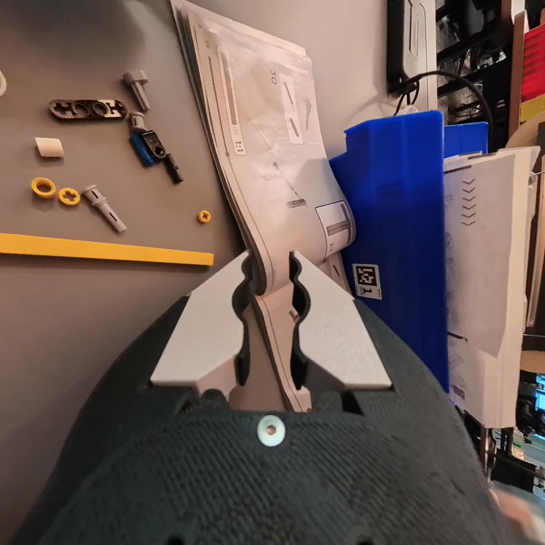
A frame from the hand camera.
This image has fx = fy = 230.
Query: Is the point at <534, 241> more in the foreground than the long yellow beam at pixel <103, 250>?
Result: No.
Query: which one closer to camera, the grey table at pixel <88, 324> or the open instruction booklet at pixel <265, 132>?
Result: grey table
Query: Please verify whether the lens is less than 90 millimeters from the blue bin at pixel <398, 221>.
Result: No.
Query: Which of these is closer to the viewer: the point at <167, 48> or the black link at pixel <88, 109>?
Result: black link at pixel <88, 109>
Query: The point at <98, 243> nearer to the lens than the point at <303, 205>?
Result: Yes.
Query: Which of the point at <354, 248> and the point at <175, 344> is at the front, depth-wise?
Result: point at <175, 344>
Query: Find the real distance, not the image one, between the open instruction booklet at pixel <265, 132> and the blue bin at pixel <398, 221>. [mm] Digits only.
Result: 136
